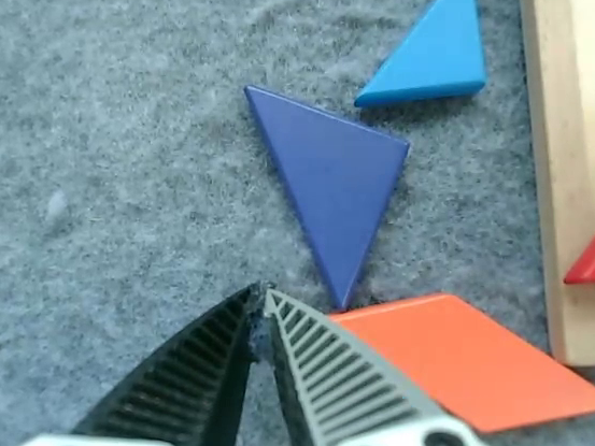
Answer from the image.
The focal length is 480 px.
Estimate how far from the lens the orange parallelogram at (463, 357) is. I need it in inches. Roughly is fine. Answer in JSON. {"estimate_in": 5}
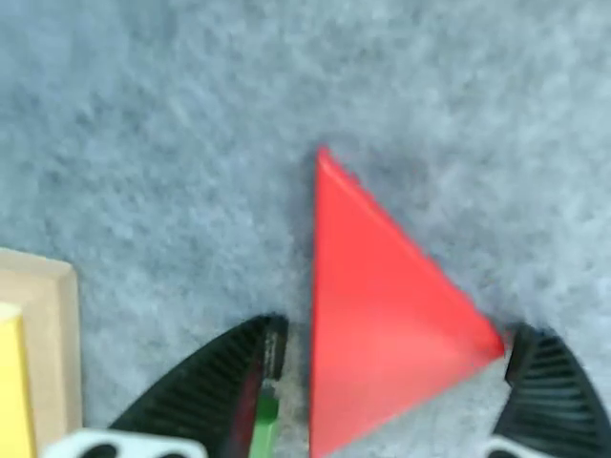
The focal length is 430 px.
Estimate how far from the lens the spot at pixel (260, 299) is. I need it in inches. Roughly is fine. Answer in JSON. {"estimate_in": 4}
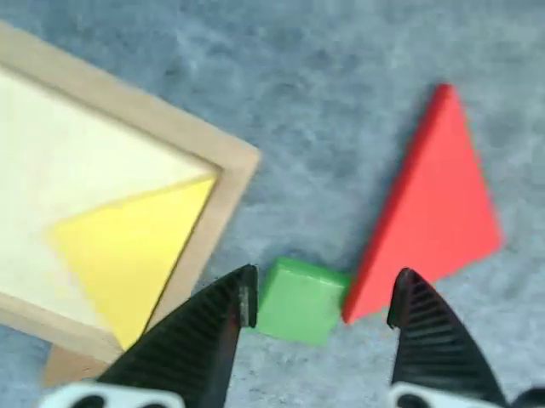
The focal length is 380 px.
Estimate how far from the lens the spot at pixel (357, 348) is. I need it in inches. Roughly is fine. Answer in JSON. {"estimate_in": 7}
